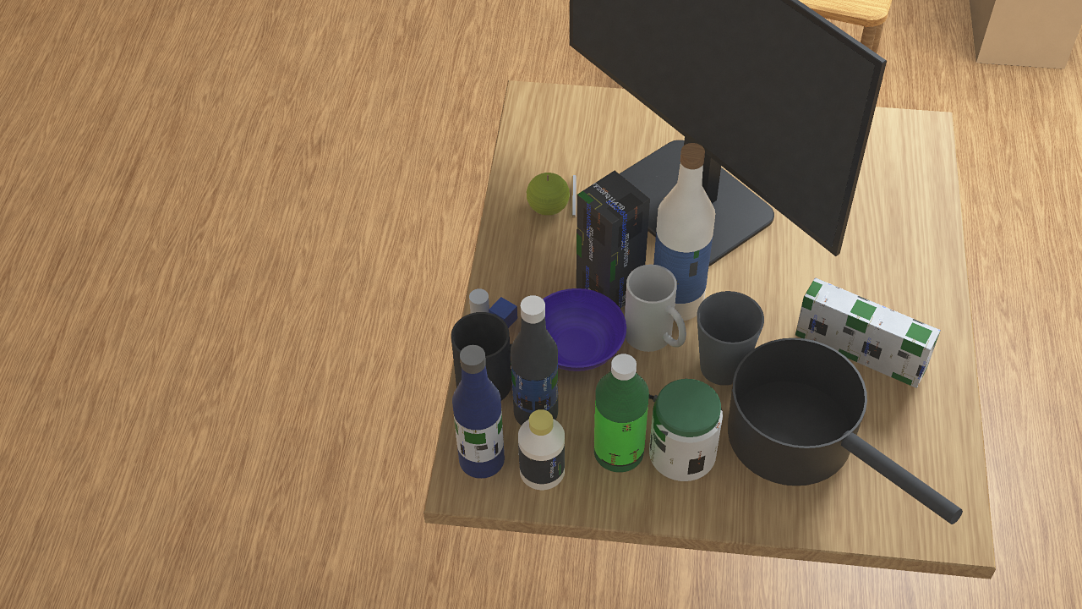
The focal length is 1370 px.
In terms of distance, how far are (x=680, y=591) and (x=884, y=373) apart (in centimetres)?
92.3

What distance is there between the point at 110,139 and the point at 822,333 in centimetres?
217.9

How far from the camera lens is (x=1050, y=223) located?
3.214 metres

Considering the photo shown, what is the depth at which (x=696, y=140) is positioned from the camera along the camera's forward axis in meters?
1.958

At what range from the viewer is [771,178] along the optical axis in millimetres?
1857

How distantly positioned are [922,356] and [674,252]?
0.353m

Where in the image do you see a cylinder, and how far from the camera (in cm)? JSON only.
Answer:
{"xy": [478, 301], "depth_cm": 191.6}

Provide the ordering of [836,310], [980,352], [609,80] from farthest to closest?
[609,80] → [980,352] → [836,310]

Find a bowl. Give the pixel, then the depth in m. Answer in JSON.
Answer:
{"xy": [584, 327], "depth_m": 1.924}

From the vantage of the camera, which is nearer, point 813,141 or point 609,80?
point 813,141

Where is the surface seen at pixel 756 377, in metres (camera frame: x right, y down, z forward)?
(0.290, 0.098, 1.840)

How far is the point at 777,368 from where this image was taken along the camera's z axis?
1.840 metres

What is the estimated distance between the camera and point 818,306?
184.5 centimetres

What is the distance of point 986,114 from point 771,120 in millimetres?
1859

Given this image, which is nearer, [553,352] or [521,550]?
[553,352]

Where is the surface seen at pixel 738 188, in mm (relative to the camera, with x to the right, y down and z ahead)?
(299, -176, 2077)

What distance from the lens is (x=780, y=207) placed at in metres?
1.877

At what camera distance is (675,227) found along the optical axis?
1.788 metres

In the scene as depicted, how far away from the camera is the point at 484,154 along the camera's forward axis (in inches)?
133.04
